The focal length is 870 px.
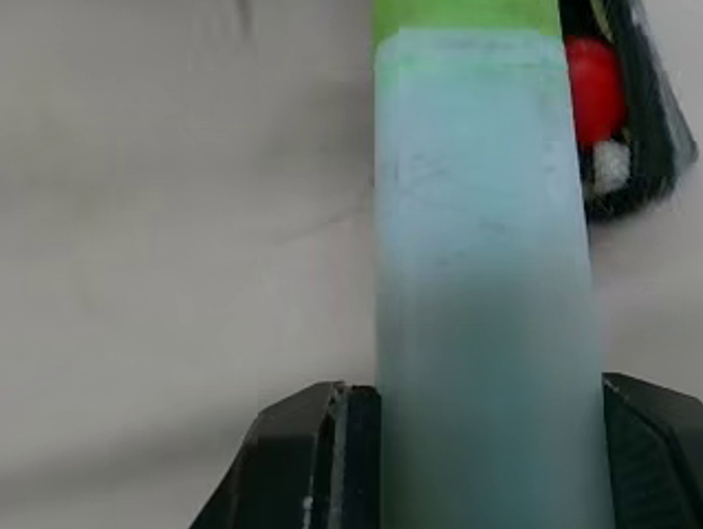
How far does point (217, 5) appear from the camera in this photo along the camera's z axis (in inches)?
9.11

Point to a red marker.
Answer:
(587, 87)

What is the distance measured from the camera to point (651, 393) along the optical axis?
0.085 meters

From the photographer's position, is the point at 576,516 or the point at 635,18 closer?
the point at 576,516

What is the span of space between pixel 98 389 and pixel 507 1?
0.373 feet

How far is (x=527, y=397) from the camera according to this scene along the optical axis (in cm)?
8.8

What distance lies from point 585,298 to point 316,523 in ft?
0.142

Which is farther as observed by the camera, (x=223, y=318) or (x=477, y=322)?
(x=223, y=318)

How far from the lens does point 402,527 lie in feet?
0.274

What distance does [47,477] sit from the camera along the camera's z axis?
169mm

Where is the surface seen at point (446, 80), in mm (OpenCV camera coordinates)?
(12, -23, 109)

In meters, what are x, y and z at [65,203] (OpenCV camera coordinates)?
(-0.063, -0.013, 0.197)

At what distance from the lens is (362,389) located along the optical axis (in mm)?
88

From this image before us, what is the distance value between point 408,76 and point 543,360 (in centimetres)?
4.1

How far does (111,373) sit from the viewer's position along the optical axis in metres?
0.182

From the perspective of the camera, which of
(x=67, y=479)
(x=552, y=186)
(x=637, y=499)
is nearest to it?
(x=637, y=499)

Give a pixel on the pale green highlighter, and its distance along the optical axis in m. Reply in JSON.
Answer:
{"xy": [485, 296], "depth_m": 0.094}

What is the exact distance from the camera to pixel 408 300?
0.095 m
